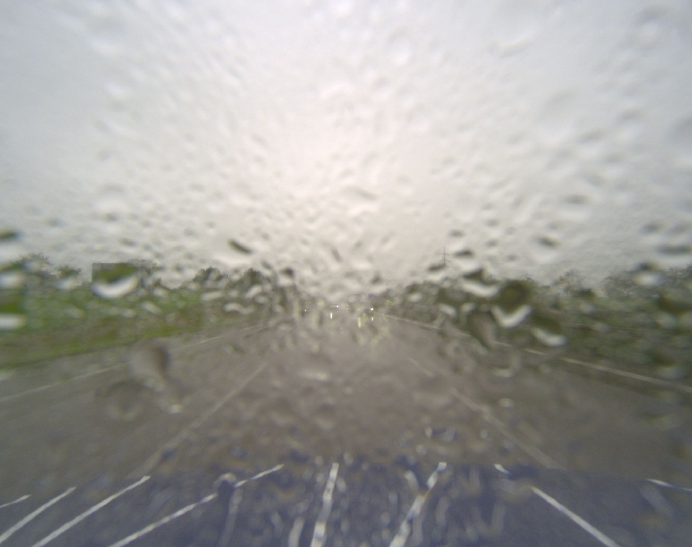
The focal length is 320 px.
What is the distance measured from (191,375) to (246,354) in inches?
118

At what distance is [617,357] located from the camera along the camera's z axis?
24.7ft

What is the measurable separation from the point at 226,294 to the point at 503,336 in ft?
130

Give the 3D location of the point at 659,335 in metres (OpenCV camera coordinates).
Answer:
(7.18, 1.45, 7.38)

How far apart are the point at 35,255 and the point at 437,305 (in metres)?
66.7

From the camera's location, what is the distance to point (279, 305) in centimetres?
7430

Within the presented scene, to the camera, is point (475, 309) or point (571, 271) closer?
point (475, 309)

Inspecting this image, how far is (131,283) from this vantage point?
1740 centimetres

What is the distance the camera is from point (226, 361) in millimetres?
9163

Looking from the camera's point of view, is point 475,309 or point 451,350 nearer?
point 451,350

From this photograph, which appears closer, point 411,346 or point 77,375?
point 77,375

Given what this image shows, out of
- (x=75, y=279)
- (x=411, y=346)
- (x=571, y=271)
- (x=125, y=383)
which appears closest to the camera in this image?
(x=125, y=383)

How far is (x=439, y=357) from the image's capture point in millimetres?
9027

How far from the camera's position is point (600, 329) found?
354 inches

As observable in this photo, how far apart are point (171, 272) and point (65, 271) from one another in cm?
6720

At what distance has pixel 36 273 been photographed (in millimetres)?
52878

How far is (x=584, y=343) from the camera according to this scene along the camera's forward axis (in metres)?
8.67

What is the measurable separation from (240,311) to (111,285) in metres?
26.1

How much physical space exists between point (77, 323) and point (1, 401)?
46.8 ft

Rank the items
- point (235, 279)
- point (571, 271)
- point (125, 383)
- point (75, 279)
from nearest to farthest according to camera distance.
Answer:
point (125, 383) → point (235, 279) → point (75, 279) → point (571, 271)

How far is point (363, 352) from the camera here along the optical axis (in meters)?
9.72

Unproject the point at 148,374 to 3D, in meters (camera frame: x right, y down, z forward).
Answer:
(-5.01, 2.56, 7.58)

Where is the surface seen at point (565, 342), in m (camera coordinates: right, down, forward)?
(6.27, 2.01, 9.10)
